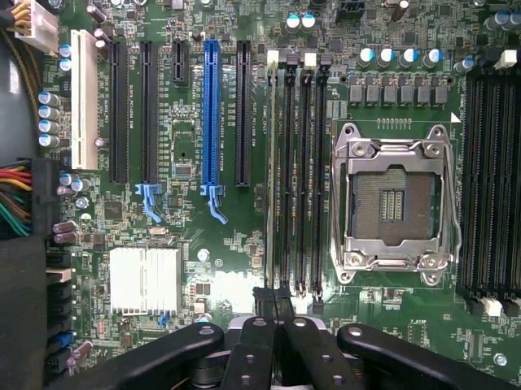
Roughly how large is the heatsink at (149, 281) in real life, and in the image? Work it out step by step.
Actual size ≈ 4.6 cm
Edges: (109, 281), (181, 281)
Size in pixels = 181 − 109 = 72 px
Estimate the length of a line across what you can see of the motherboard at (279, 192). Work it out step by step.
Actual size ≈ 28.1 cm
Edges: (58, 192), (501, 192)
Size in pixels = 501 − 58 = 443 px
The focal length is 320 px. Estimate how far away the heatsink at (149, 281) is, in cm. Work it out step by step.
Depth = focal length × actual size ÷ size in pixels = 320 × 4.6 ÷ 72 = 20.4 cm
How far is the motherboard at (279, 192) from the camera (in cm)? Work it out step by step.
Depth = focal length × actual size ÷ size in pixels = 320 × 28.1 ÷ 443 = 20.3 cm
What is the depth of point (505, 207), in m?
0.200
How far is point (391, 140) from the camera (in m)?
0.200
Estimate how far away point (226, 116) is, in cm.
20.8
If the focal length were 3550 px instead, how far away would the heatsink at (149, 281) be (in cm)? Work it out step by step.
Depth = focal length × actual size ÷ size in pixels = 3550 × 4.6 ÷ 72 = 226.8 cm
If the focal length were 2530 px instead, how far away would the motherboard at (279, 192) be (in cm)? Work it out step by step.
Depth = focal length × actual size ÷ size in pixels = 2530 × 28.1 ÷ 443 = 160.5 cm
